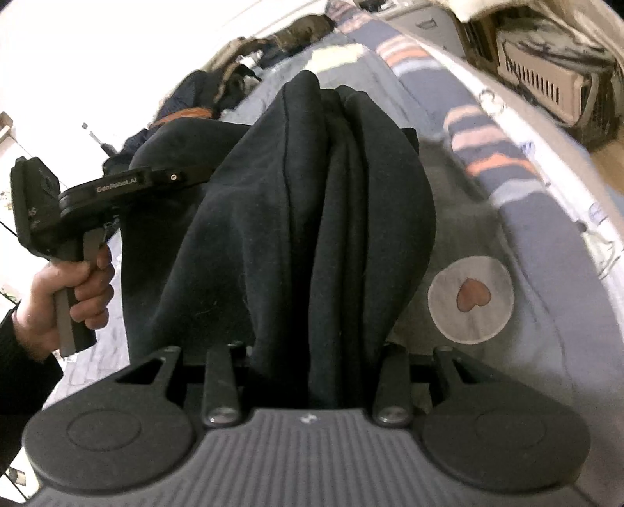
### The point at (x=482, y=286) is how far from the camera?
Roughly 17.7 cm

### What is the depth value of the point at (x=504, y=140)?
Roughly 22.0 cm

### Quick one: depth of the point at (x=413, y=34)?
Roughly 50.4 cm

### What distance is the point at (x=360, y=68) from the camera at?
Roughly 50.4 cm

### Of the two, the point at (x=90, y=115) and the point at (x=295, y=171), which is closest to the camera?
The point at (x=295, y=171)

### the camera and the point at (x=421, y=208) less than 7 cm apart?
No

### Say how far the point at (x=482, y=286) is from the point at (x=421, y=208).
Roughly 12.0 cm

